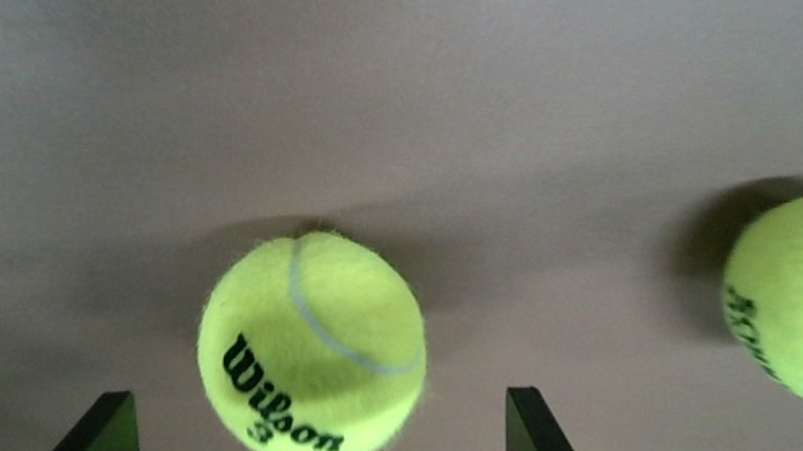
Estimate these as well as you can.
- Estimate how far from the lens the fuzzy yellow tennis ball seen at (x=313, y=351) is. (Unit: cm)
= 16.1
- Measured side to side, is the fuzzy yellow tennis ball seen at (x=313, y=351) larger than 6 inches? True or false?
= false
